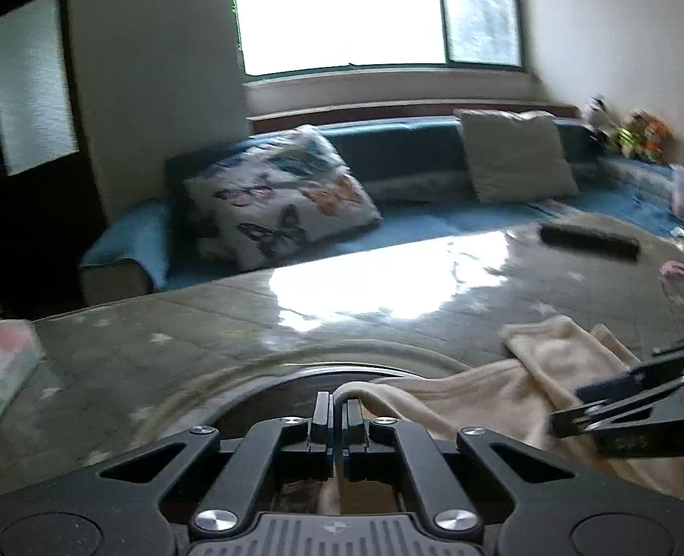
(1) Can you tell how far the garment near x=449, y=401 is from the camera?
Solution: 29 cm
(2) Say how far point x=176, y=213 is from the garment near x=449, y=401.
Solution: 160 cm
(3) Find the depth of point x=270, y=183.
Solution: 150 cm
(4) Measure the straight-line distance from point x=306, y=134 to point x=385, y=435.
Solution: 166 cm
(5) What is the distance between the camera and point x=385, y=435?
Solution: 11 cm
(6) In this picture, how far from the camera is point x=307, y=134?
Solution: 163 cm
